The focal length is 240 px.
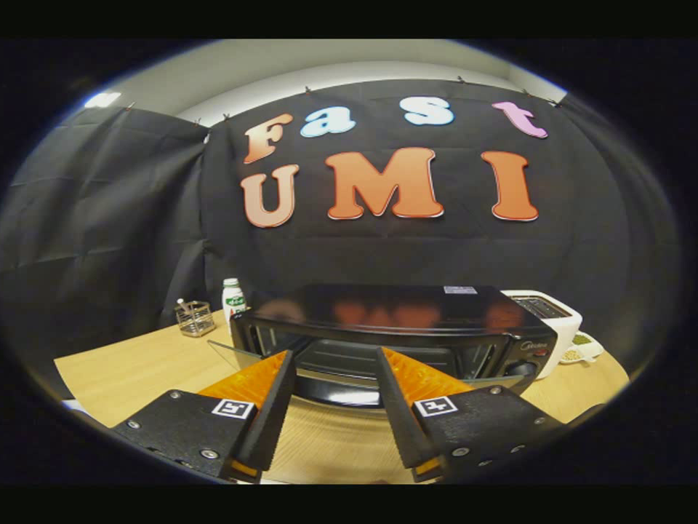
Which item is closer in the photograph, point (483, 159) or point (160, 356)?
point (160, 356)

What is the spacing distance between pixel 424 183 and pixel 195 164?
1167 millimetres

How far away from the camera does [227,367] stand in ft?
1.35

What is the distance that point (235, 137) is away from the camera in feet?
3.08

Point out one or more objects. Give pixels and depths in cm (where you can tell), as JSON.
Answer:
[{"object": "small white dish", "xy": [580, 351]}, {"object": "clear glass holder", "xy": [195, 318]}, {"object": "white bottle", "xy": [233, 298], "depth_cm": 56.7}, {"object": "white pop-up toaster", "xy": [547, 309]}, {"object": "light wooden tabletop", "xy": [155, 371], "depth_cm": 33.1}]

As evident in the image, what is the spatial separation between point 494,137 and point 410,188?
398 millimetres

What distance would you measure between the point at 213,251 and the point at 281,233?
1.504 ft

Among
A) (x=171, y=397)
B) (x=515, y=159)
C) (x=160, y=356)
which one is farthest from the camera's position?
(x=515, y=159)

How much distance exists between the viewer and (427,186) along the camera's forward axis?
71.9cm

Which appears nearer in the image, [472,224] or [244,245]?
[472,224]

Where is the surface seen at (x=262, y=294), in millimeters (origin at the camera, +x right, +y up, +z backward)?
(-403, -171, -1044)

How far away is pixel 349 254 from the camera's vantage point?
86.2cm

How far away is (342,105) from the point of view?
750 millimetres

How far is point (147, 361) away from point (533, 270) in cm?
117.1

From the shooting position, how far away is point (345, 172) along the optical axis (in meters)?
0.80

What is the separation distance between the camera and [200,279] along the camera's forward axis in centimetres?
109.0

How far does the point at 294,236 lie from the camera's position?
3.041ft

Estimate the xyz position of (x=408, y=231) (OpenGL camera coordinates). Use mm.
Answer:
(198, 119, -773)
